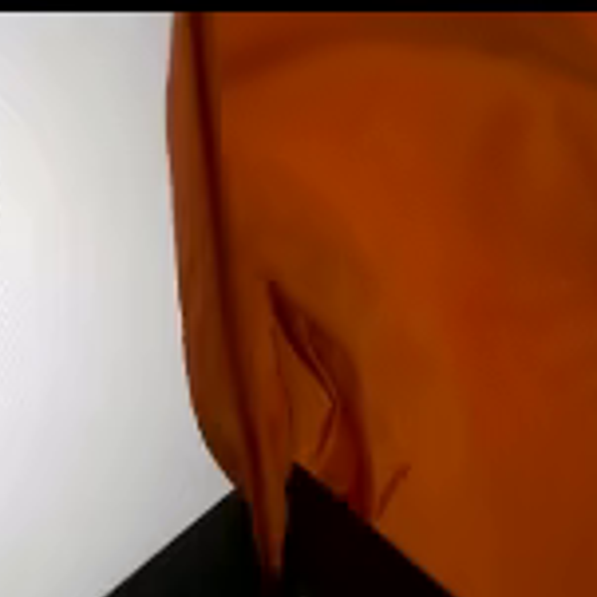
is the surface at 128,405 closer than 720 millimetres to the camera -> Yes
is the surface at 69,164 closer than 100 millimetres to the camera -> No
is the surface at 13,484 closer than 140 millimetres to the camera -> No
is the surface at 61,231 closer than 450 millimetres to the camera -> Yes
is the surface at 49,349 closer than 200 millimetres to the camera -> No
